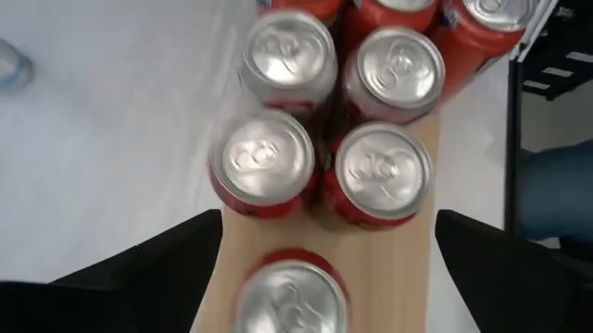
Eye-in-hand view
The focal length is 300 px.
is the gripper right of the red canned beverage located at (478, 32)
=> no
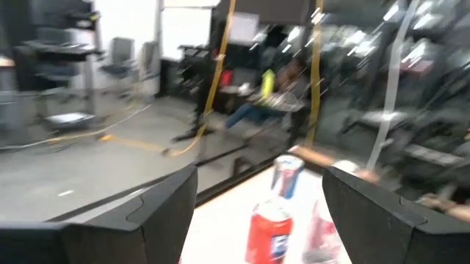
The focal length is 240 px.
is the gripper right of the Diet Coke can located at (288, 163)
=> no
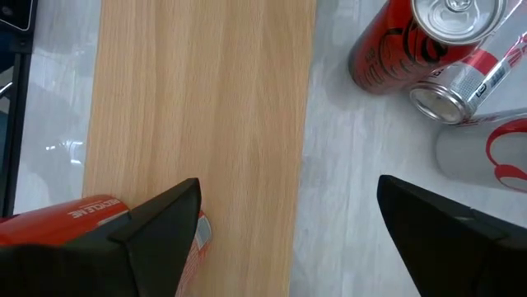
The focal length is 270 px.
is the gripper right of the red can located at (423, 33)
=> no
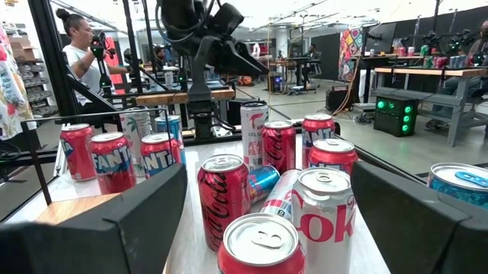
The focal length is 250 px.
is the gripper right of the red can located at (224, 189)
=> yes
